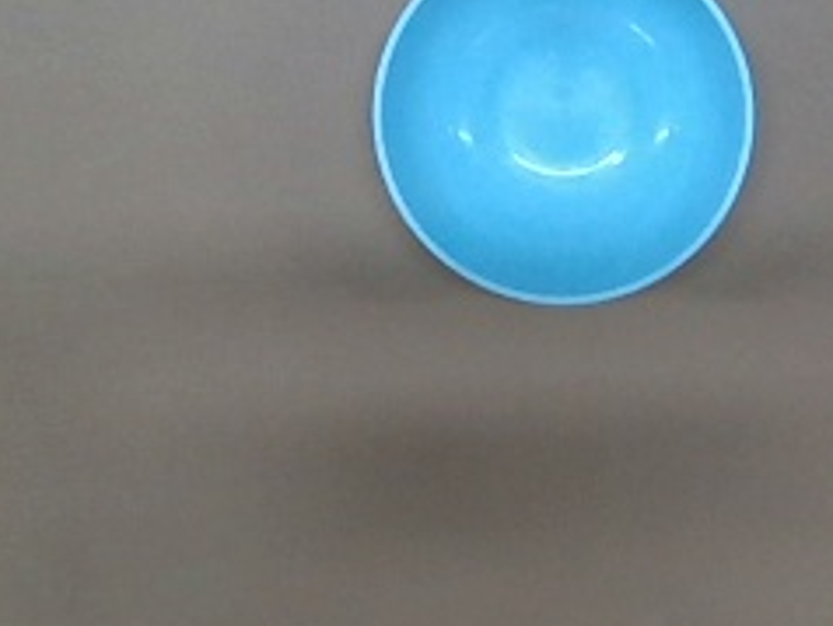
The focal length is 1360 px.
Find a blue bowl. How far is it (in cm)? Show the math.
Position in the image: (561, 99)
Opposite edges: (376, 115), (754, 115)
Apparent size = 754 − 376 = 378 px
Real size ≈ 13.8 cm
Distance from the camera = focal length × real size / apparent size = 1360 × 13.8 / 378 = 49.7 cm
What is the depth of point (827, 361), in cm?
55.4
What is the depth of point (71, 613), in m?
0.57
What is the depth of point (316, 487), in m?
0.56
